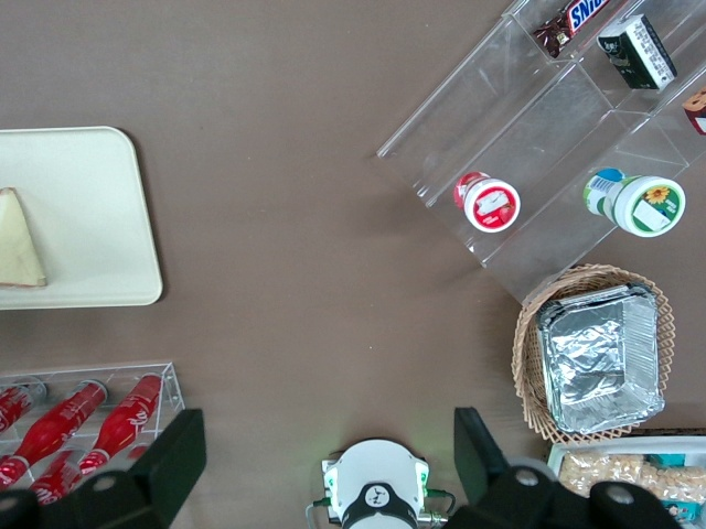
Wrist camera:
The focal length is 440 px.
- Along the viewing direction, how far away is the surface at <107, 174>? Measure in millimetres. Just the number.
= 595
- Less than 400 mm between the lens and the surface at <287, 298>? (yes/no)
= No.
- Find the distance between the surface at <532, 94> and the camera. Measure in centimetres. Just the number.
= 56.4
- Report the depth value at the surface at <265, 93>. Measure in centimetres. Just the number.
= 56.4
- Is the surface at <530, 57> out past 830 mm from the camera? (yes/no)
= No.
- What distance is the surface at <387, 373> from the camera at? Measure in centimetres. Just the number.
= 70.3
